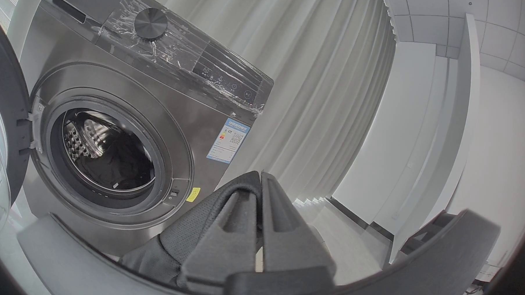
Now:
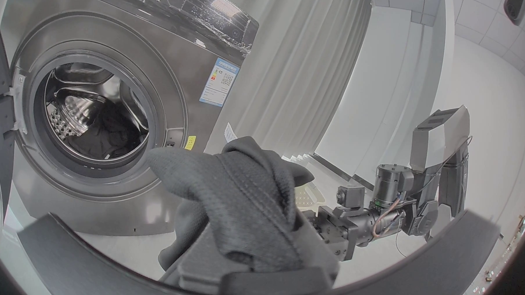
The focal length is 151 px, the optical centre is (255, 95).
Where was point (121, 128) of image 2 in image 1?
[133, 160]
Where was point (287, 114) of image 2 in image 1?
[305, 157]
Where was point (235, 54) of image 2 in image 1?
[246, 114]
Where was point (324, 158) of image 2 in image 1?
[341, 203]
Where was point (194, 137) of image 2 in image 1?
[198, 189]
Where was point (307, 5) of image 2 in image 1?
[330, 46]
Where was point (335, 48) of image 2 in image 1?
[359, 88]
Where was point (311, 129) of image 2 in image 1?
[330, 172]
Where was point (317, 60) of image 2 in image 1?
[339, 102]
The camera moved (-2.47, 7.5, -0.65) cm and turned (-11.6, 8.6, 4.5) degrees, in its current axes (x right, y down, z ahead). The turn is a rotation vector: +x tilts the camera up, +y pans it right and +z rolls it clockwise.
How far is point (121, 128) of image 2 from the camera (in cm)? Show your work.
Same point in image 1: (133, 160)
Lens distortion: too large to triangulate
Depth ≈ 42.3 cm
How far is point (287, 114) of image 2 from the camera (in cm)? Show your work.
Same point in image 1: (305, 157)
Lens distortion: too large to triangulate
Depth ≈ 136.0 cm
